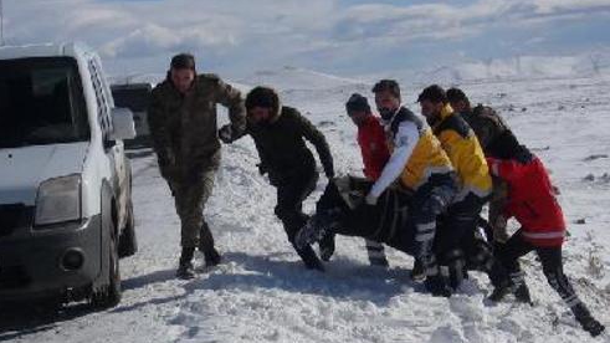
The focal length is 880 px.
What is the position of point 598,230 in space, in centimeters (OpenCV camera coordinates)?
(449, 90, 1366)

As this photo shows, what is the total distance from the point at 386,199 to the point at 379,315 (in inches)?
58.0

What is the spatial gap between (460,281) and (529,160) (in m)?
1.20

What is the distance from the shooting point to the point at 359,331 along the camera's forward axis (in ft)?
18.8

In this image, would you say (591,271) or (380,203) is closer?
(380,203)

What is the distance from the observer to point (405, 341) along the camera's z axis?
558cm

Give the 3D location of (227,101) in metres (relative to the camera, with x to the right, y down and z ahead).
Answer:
(-0.65, -0.59, 7.40)

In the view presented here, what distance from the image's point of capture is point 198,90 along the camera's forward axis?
7245mm

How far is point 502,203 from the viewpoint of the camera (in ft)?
24.8

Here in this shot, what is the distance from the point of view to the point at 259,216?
10.7 m

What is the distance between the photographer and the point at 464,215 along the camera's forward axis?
7029 millimetres

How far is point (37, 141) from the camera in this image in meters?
6.25

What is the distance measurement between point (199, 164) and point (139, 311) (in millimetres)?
1576

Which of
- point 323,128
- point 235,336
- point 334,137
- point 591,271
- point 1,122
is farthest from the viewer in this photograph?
point 323,128

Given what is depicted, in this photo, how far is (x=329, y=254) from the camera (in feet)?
25.9

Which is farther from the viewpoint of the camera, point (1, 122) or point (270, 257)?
point (270, 257)

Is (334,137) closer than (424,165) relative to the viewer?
No

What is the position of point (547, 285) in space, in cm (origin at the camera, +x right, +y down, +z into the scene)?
(225, 106, 829)

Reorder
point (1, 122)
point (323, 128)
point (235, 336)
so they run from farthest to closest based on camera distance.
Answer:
point (323, 128), point (1, 122), point (235, 336)

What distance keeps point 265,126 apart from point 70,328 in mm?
2491

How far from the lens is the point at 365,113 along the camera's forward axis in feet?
24.0

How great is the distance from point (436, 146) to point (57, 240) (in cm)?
298

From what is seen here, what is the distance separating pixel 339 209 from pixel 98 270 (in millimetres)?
2316
